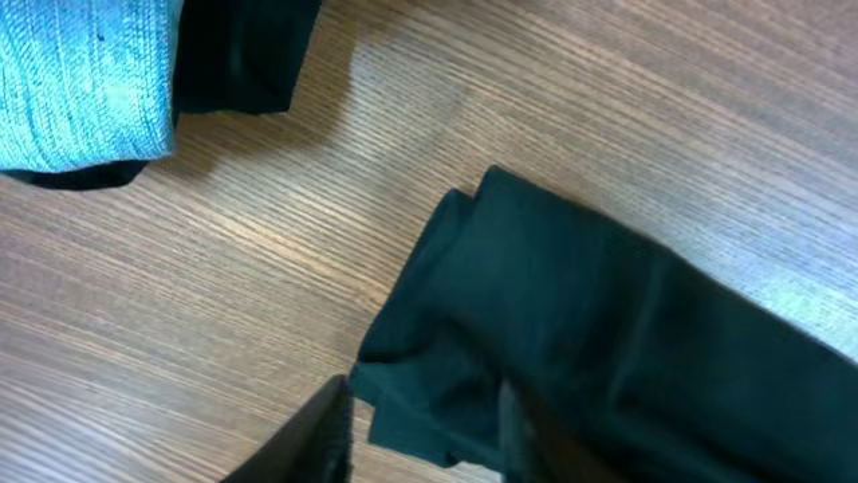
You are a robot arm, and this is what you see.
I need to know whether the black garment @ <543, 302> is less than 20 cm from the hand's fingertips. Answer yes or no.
yes
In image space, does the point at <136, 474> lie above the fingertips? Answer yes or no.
No.
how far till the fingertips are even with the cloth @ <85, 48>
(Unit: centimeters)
Around 3.0 cm to go.
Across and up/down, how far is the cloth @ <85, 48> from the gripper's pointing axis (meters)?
Go 0.073 m left and 0.069 m up.
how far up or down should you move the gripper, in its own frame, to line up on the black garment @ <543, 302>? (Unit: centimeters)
It's 3.0 cm down in the gripper's frame.
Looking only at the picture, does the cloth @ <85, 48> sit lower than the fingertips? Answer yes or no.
No.
